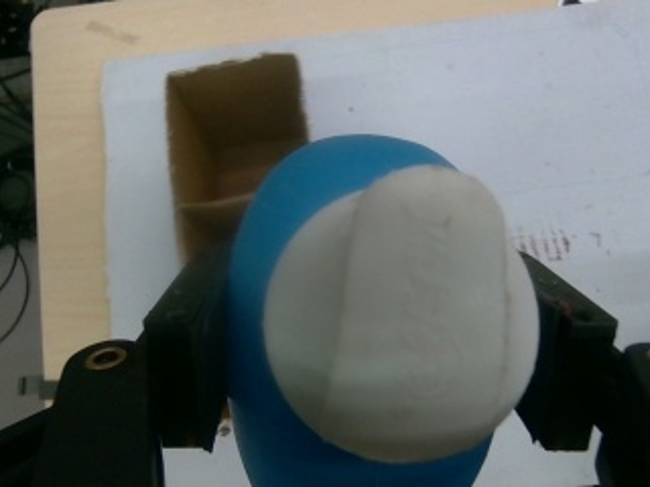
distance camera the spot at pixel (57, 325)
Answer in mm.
About 479 mm.
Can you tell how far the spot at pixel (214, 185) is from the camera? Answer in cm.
About 44.1 cm.
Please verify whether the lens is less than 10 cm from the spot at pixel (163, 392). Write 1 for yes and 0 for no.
1
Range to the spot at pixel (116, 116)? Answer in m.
About 0.496 m.
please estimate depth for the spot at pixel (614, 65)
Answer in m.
About 0.490 m.
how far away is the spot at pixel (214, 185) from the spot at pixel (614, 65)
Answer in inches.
About 17.9 in.
